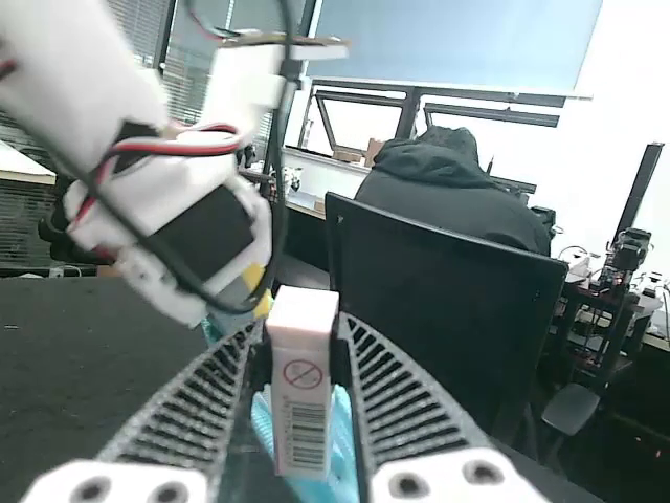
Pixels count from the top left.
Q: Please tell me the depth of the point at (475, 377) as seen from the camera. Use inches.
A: 29.2 in from the camera.
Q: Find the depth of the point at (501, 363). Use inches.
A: The point at (501, 363) sits about 28.1 in away.
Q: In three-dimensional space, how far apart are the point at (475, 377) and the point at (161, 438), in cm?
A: Around 72.0 cm, point to point.
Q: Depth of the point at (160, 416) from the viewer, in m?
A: Estimated at 0.089 m.
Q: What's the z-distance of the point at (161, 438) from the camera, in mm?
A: Its depth is about 84 mm.
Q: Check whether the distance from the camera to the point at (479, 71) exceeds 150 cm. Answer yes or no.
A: yes
